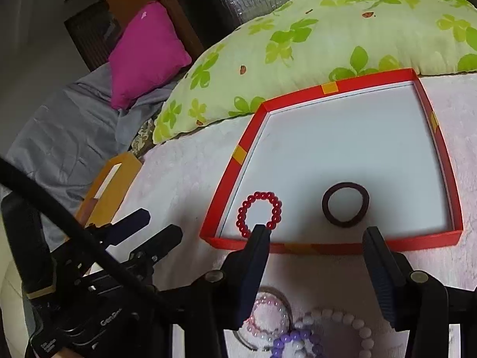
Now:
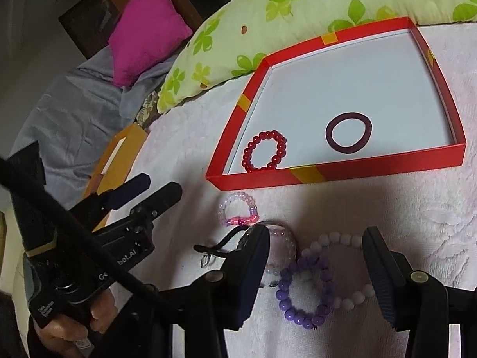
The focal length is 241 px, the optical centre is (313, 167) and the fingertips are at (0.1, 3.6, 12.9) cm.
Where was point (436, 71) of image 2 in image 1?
[438, 139]
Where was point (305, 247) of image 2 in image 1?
[298, 319]
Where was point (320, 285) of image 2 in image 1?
[311, 355]
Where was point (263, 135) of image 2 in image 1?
[258, 196]
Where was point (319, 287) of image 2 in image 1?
[310, 357]
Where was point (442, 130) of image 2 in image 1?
[440, 206]
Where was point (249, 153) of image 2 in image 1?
[244, 212]
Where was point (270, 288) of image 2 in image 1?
[263, 353]
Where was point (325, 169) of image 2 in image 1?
[320, 248]
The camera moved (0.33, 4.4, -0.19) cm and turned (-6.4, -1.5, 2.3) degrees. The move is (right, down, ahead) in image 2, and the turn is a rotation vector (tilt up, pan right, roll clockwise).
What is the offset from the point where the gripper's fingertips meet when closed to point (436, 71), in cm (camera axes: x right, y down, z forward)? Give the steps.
Same point in image 1: (438, 139)
Lens distortion: too large to triangulate
Estimated depth ≈ 22.4 cm
Right of the camera ≈ 13.4 cm
Down from the camera ≈ -10.6 cm
Offset = (right, down, depth) - fingertips = (13.4, -10.6, 22.4) - (0.1, 3.6, 12.9) = (13.3, -14.2, 9.5) cm
Would closing now pinch that exact spot? no
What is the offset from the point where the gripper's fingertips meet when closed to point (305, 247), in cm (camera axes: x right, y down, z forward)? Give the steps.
Same point in image 1: (298, 319)
Lens distortion: too large to triangulate
Estimated depth ≈ 19.5 cm
Right of the camera ≈ -0.7 cm
Down from the camera ≈ 6.7 cm
Offset = (right, down, depth) - fingertips = (-0.7, 6.7, 19.5) - (0.1, 3.6, 12.9) = (-0.8, 3.1, 6.6) cm
Would closing now pinch that exact spot? no
